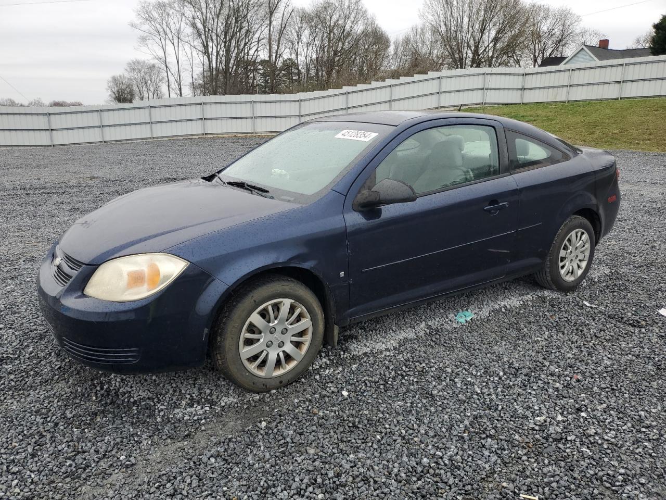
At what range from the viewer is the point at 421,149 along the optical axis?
3473mm

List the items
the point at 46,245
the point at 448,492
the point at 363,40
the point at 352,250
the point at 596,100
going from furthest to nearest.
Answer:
the point at 363,40
the point at 596,100
the point at 46,245
the point at 352,250
the point at 448,492

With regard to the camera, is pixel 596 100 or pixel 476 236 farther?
pixel 596 100

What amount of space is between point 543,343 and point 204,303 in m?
2.38

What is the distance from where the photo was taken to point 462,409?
2764 millimetres

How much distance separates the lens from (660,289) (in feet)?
14.8

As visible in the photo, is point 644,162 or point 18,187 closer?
point 18,187

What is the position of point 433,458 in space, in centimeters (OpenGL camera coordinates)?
(48, -100, -238)

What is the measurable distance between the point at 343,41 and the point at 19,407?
169 ft

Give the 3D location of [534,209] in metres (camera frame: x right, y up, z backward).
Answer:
(1.57, 0.31, -3.88)

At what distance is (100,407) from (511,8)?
50.6 metres

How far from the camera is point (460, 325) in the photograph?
3.81 metres

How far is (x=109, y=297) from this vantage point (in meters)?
2.55

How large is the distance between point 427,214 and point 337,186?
657 millimetres

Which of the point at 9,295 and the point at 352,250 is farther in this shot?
the point at 9,295

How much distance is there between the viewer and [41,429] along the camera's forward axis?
8.43ft

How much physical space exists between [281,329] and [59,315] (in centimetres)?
119

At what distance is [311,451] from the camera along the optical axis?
2439 millimetres

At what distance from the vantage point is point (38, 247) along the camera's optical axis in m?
5.92

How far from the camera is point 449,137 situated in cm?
365

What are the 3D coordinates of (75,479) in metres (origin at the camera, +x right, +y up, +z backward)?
(-1.16, -1.03, -2.25)

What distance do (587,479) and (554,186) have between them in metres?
2.41

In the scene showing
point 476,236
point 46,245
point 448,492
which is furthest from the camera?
point 46,245
